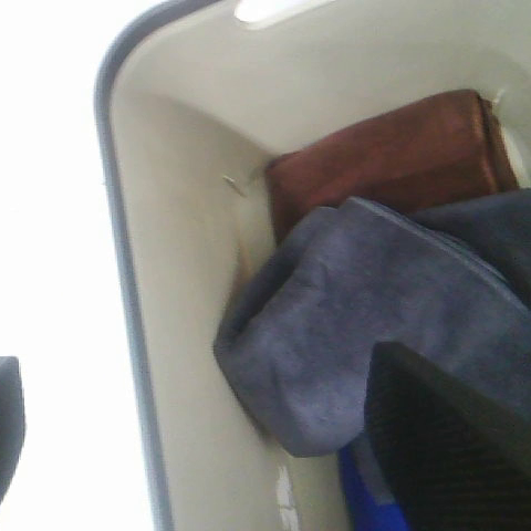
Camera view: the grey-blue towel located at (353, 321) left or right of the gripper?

right

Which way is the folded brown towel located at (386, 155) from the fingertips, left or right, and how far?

right: 6.0 inches

